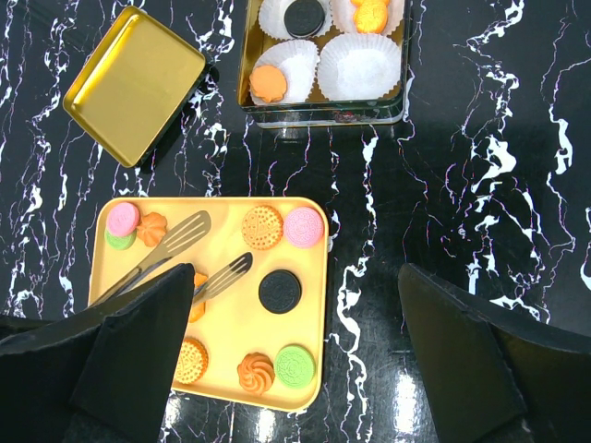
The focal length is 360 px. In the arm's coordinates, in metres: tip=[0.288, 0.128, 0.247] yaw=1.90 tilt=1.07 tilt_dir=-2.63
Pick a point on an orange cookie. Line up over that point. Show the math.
Orange cookie: pixel (191, 365)
Where the gripper would land: (370, 280)
Offset right in the image ≈ -0.199 m
Offset up in the image ≈ -0.091 m
Image right, in the arm's axes = (cos(yaw), sin(yaw)) = (cos(1.90), sin(1.90)) = (-0.323, 0.946)
Image up, in the arm's axes = (-sin(yaw), cos(yaw)) = (-0.946, -0.323)
Move = offset right × image right + offset up × image up = -0.199 × (-0.323, 0.946) + (-0.091) × (-0.946, -0.323) = (0.150, -0.159) m
Target = tip + move = (0.288, 0.128) + (0.150, -0.159) = (0.438, -0.031) m
Distance to move = √(0.150² + (-0.159)²) = 0.219 m
Lined up before the move (within 0.02 m)? 0.219 ≥ 0.02, so no
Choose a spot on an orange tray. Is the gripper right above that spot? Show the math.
Orange tray: pixel (236, 328)
Where the gripper would land: (370, 280)
Offset right in the image ≈ -0.148 m
Offset up in the image ≈ -0.051 m
Image right, in the arm's axes = (cos(yaw), sin(yaw)) = (cos(1.90), sin(1.90)) = (-0.323, 0.946)
Image up, in the arm's axes = (-sin(yaw), cos(yaw)) = (-0.946, -0.323)
Move = offset right × image right + offset up × image up = -0.148 × (-0.323, 0.946) + (-0.051) × (-0.946, -0.323) = (0.096, -0.124) m
Target = tip + move = (0.288, 0.128) + (0.096, -0.124) = (0.384, 0.004) m
Distance to move = √(0.096² + (-0.124)²) = 0.157 m
Lined up (within 0.02 m)? 0.157 ≥ 0.02, so no
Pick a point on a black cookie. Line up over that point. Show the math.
Black cookie: pixel (280, 290)
Where the gripper would land: (370, 280)
Offset right in the image ≈ -0.092 m
Offset up in the image ≈ -0.009 m
Image right, in the arm's axes = (cos(yaw), sin(yaw)) = (cos(1.90), sin(1.90)) = (-0.323, 0.946)
Image up, in the arm's axes = (-sin(yaw), cos(yaw)) = (-0.946, -0.323)
Move = offset right × image right + offset up × image up = -0.092 × (-0.323, 0.946) + (-0.009) × (-0.946, -0.323) = (0.038, -0.084) m
Target = tip + move = (0.288, 0.128) + (0.038, -0.084) = (0.326, 0.044) m
Distance to move = √(0.038² + (-0.084)²) = 0.092 m
Lined up before the move (within 0.02 m)? 0.092 ≥ 0.02, so no
